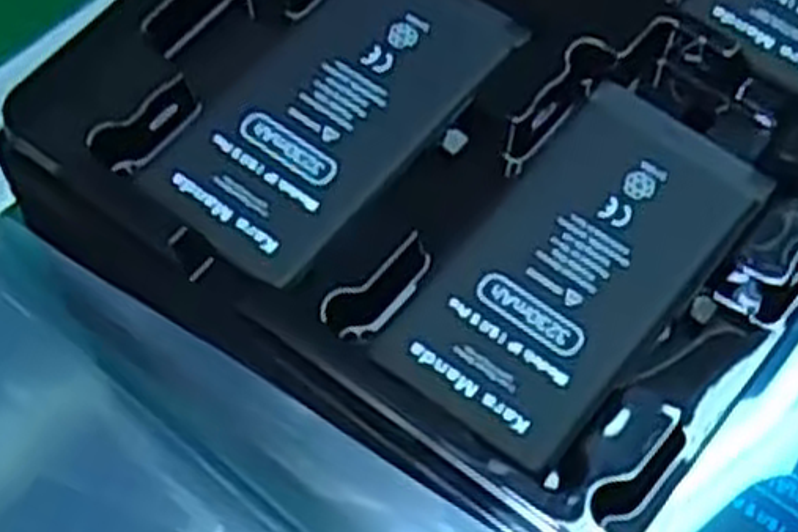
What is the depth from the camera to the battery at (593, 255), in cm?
23.6
